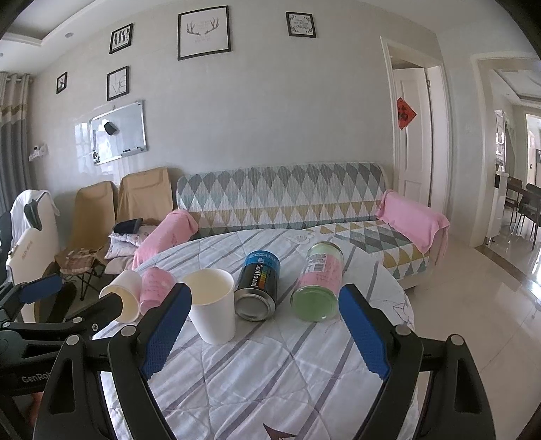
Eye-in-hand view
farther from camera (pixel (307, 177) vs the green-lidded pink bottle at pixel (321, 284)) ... pixel (307, 177)
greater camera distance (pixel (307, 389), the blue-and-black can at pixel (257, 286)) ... blue-and-black can at pixel (257, 286)
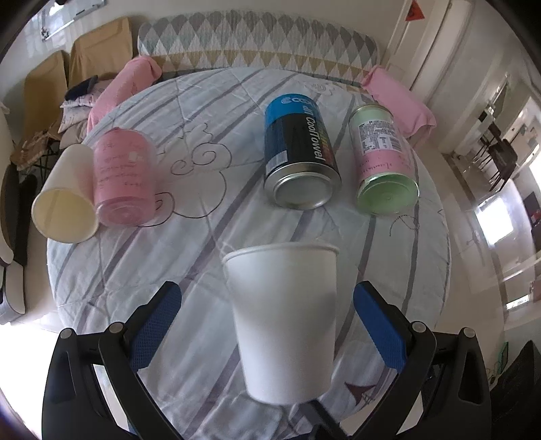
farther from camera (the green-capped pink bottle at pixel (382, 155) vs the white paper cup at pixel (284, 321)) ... green-capped pink bottle
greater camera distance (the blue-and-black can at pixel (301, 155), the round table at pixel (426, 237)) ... round table
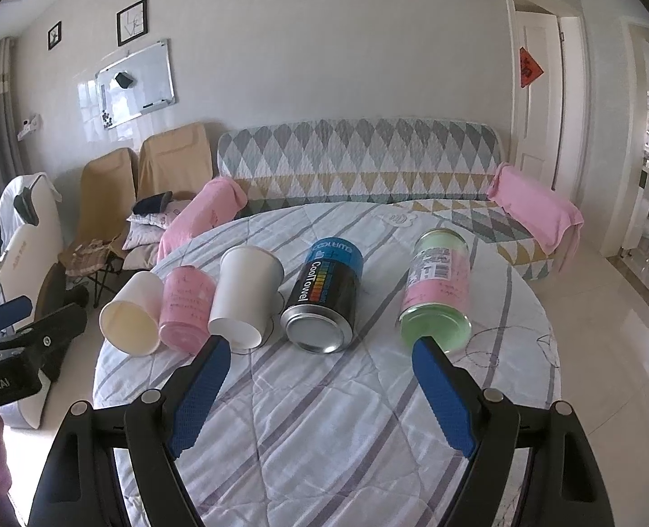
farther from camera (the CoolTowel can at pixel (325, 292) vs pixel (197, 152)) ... pixel (197, 152)
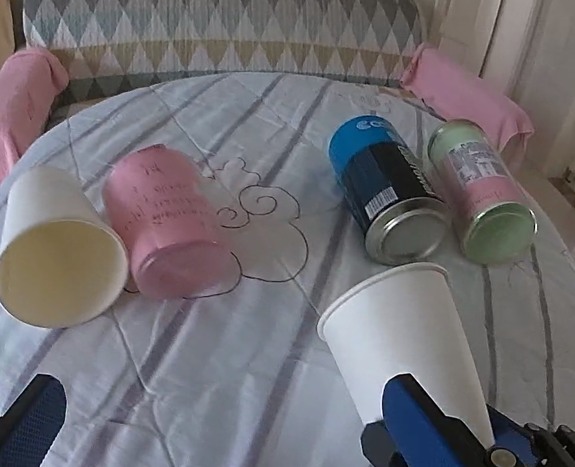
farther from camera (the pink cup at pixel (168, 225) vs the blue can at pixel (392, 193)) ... blue can
